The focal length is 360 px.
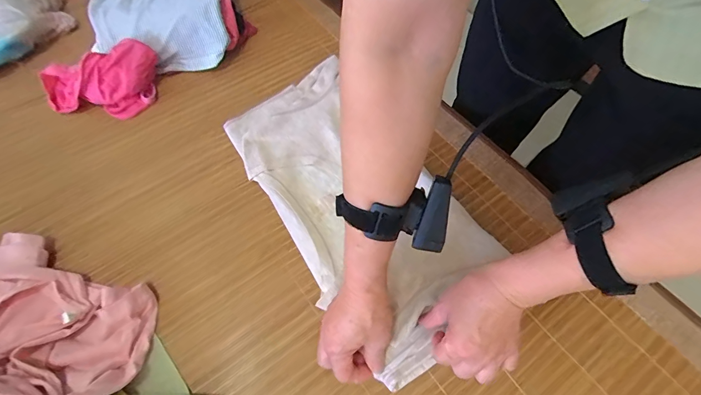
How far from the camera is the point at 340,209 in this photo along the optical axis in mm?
343

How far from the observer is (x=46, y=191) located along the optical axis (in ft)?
1.79

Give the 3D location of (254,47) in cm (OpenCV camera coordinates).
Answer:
(-18.4, -28.8, 69.0)

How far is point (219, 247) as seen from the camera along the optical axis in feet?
1.62

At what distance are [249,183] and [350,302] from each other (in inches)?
10.60

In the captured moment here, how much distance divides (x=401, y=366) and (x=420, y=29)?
341 millimetres

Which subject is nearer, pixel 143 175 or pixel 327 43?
pixel 143 175

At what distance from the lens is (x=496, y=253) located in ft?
1.45

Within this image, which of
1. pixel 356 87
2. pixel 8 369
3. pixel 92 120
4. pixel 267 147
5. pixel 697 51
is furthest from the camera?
pixel 92 120

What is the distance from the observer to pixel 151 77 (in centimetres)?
62.6

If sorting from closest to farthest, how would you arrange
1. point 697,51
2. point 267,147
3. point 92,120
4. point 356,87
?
point 356,87
point 697,51
point 267,147
point 92,120

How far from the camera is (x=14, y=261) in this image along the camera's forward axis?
0.46 m

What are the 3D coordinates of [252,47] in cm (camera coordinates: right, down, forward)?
(-18.8, -28.6, 68.8)

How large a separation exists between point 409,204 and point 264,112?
353 mm

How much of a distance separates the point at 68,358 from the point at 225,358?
174 millimetres

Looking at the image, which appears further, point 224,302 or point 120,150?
point 120,150

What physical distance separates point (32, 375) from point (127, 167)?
0.30 m

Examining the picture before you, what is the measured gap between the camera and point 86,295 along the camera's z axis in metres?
0.46

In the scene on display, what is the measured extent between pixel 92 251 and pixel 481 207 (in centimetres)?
55.0

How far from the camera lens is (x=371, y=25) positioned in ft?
0.77

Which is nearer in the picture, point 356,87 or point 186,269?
point 356,87

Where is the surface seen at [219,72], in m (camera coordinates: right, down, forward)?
(-0.240, -0.227, 0.656)

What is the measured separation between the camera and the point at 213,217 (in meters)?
0.52
